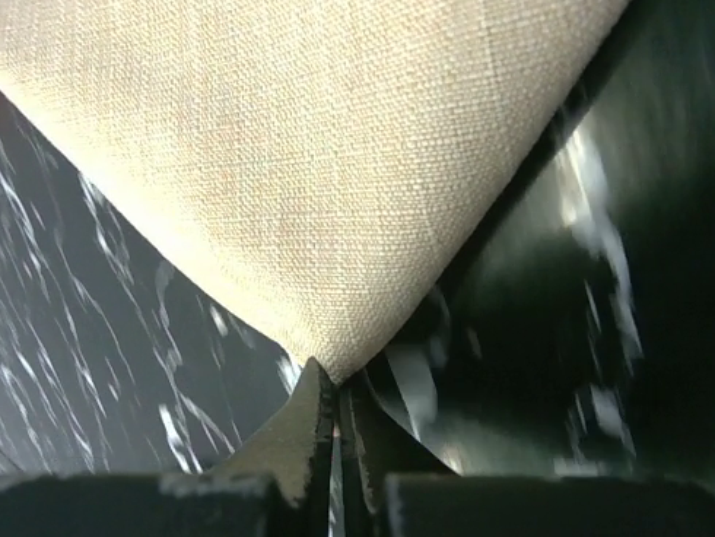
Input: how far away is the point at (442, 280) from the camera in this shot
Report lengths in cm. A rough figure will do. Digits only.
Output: 12
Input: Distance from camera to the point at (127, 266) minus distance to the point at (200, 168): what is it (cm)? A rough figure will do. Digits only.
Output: 9
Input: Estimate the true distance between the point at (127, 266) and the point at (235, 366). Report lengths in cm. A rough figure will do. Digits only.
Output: 7
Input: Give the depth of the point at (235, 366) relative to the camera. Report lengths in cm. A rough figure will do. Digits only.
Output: 19
